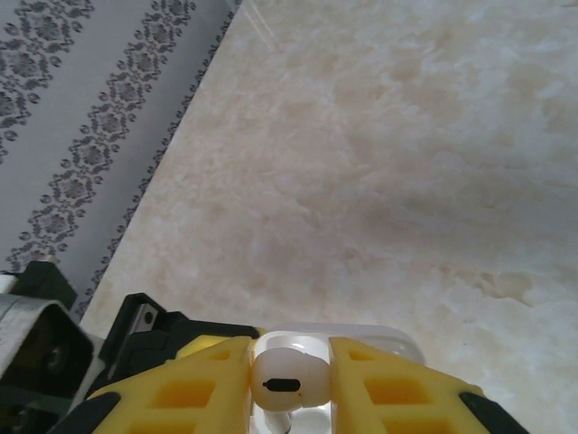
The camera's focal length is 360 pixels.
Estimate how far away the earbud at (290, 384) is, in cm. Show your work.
Real size ~ 1.5 cm
Edges: (290, 348), (290, 410)
Size in the image = 410 - 348 = 62 px
Distance from the camera = focal length * real size / size in the image = 360 * 1.5 / 62 = 8.7 cm
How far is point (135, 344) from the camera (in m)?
0.154
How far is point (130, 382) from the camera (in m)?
0.067
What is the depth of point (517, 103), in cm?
36.3
